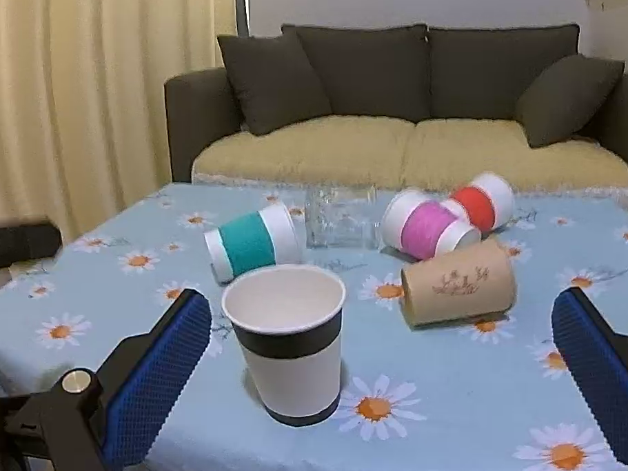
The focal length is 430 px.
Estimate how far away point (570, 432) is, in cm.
22.2
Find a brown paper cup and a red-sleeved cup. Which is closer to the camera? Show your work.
Brown paper cup: pixel (460, 282), depth ~ 33.7 cm
Red-sleeved cup: pixel (484, 201), depth ~ 50.1 cm
Compare the depths: 33.7 < 50.1
Closer: brown paper cup
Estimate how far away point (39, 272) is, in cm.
40.1
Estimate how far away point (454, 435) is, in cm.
23.4
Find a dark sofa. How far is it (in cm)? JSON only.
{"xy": [418, 106], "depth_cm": 147.1}
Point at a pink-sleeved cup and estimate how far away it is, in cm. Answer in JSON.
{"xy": [429, 230], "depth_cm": 43.6}
